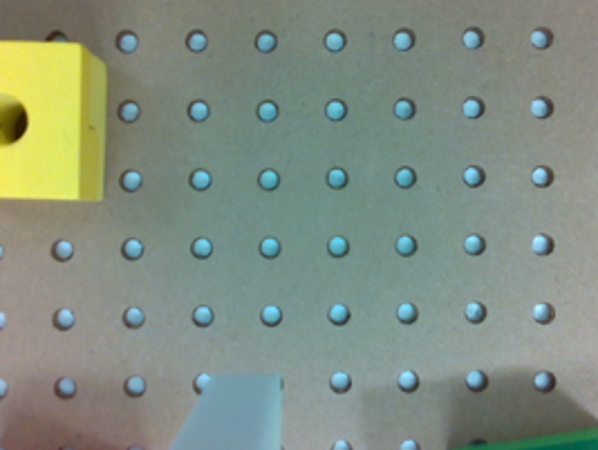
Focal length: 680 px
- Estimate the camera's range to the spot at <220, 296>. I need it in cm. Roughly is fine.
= 26
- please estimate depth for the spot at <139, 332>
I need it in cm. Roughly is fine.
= 26
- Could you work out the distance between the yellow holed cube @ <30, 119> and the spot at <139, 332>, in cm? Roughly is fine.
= 9
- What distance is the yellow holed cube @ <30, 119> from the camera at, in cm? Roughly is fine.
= 23
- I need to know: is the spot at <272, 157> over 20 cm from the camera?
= yes
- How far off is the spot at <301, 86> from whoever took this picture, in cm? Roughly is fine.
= 25
